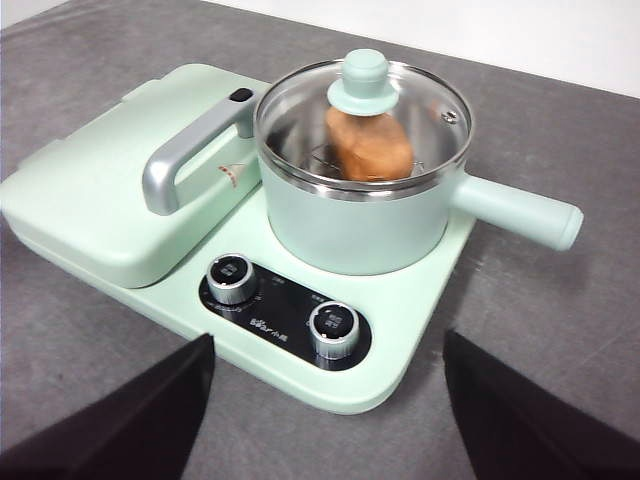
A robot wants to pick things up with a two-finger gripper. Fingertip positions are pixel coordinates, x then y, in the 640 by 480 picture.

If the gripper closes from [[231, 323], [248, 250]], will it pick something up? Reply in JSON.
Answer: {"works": false, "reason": "blocked"}

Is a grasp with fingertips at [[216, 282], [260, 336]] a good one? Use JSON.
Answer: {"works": false, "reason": "finger_hits_object"}

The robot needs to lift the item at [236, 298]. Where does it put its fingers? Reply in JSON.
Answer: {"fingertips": [[209, 254], [262, 317]]}

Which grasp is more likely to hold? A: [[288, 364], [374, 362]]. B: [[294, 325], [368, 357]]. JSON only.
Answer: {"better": "B", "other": "slips"}

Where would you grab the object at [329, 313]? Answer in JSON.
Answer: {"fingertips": [[293, 332], [375, 335]]}

